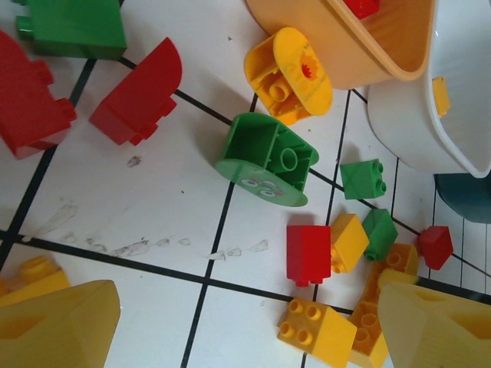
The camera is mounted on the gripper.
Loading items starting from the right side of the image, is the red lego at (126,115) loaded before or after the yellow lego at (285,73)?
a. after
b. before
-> a
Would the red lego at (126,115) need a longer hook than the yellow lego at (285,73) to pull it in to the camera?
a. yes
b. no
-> b
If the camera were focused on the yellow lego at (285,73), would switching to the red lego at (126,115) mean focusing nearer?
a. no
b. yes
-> b
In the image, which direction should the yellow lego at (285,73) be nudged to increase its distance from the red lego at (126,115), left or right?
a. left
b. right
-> b
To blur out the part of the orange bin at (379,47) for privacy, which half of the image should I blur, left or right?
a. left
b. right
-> b
